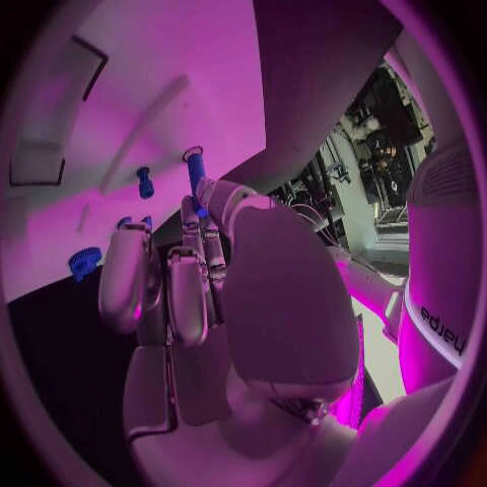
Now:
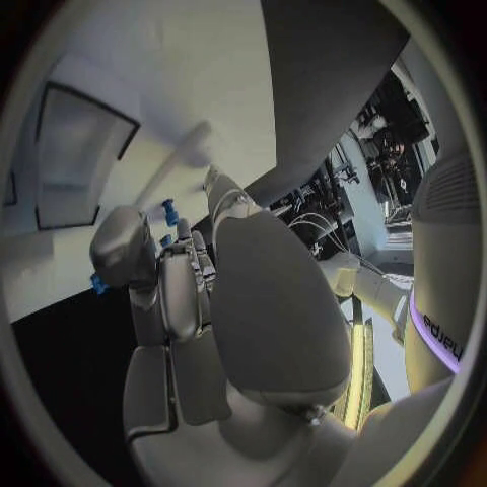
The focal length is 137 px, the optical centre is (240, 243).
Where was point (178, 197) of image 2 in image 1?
[154, 166]
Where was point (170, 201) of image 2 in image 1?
[146, 170]
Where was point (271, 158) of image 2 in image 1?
[261, 137]
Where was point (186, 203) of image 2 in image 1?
[163, 175]
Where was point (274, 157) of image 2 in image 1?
[263, 137]
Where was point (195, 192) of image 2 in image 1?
[174, 163]
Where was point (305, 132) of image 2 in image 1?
[297, 112]
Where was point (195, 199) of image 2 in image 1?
[174, 172]
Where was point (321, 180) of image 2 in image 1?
[313, 176]
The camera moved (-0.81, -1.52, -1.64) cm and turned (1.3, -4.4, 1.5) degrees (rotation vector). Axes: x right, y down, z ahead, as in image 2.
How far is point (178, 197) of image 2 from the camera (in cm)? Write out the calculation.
Same point in image 1: (154, 166)
Lens distortion: too large to triangulate
Depth by eye ≈ 13.3 cm
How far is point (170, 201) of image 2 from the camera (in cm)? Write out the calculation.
Same point in image 1: (146, 170)
Lens distortion: too large to triangulate
Depth by eye ≈ 12.6 cm
